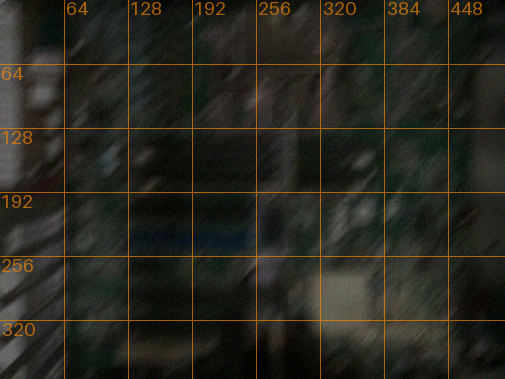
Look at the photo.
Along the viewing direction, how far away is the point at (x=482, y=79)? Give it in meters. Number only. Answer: 0.354
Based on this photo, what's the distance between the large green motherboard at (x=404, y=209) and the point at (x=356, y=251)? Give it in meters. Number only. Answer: 0.046
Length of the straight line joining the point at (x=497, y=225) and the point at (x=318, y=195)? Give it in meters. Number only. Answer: 0.137
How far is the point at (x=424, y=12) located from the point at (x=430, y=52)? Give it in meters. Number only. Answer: 0.027
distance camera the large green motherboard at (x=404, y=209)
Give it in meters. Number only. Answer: 0.354
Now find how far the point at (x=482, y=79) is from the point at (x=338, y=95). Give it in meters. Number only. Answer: 0.108
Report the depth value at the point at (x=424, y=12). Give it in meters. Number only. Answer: 0.338
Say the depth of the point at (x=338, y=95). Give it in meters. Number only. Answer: 0.334
